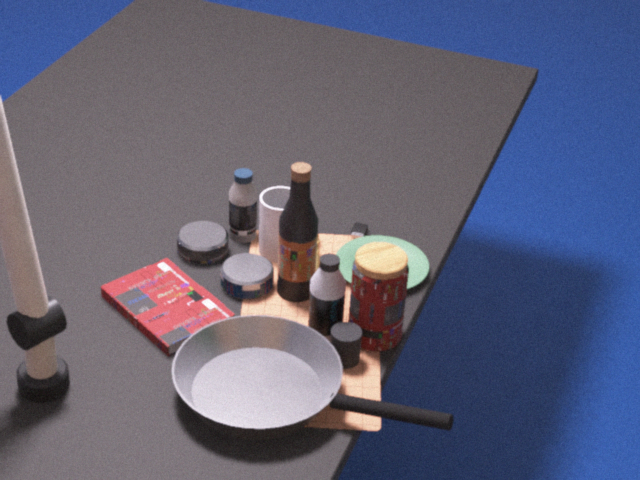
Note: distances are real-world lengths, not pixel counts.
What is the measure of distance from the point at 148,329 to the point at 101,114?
70.1cm

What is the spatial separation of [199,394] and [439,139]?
0.859 m

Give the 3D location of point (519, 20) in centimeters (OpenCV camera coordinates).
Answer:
(75.4, -83.0, 442.7)

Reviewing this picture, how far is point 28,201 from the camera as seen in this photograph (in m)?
2.045

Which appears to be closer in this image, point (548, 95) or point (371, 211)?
point (371, 211)

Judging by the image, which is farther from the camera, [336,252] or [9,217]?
[336,252]

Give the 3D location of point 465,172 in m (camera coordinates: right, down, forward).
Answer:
(0.273, -0.126, 2.194)

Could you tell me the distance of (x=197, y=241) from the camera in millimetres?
1910

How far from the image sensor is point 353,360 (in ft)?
5.639

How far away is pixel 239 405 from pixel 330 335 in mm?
195

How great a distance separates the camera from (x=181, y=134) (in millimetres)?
2260

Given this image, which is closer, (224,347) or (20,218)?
(20,218)

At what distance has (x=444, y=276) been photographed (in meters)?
3.072

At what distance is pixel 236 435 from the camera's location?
1.587m

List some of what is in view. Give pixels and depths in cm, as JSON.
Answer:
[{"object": "jar", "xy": [379, 294], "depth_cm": 169.0}]

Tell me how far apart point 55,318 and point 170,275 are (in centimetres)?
30.4

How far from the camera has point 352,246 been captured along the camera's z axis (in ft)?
6.426

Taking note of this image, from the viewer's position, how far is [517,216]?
332.3cm
